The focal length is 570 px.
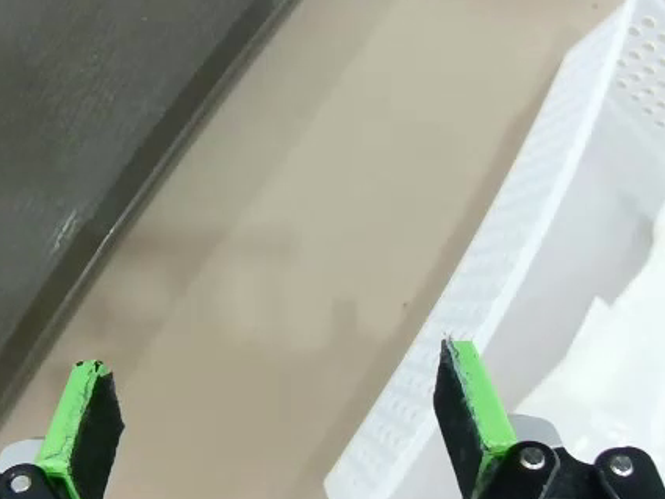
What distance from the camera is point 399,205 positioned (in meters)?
0.26

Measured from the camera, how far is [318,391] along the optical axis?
9.65 inches

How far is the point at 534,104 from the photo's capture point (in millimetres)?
288

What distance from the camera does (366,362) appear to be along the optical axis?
252mm

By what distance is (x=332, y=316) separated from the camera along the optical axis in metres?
0.25

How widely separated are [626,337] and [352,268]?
0.423ft

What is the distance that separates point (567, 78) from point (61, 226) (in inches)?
10.01

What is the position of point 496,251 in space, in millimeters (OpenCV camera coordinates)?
(68, 1, 228)

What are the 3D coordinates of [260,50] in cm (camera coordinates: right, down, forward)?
(-3.3, -9.4, 25.4)

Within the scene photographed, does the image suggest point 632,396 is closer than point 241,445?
Yes

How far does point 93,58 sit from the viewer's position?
22.9cm

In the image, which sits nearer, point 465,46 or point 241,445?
point 241,445

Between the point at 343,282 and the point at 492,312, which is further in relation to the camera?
the point at 343,282

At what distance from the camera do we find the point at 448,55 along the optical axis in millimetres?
277

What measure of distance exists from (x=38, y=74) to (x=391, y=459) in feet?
0.72

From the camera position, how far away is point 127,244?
23.3 cm

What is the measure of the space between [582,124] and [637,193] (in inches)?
4.90

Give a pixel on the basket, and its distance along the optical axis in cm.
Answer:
[548, 207], 20.1 cm
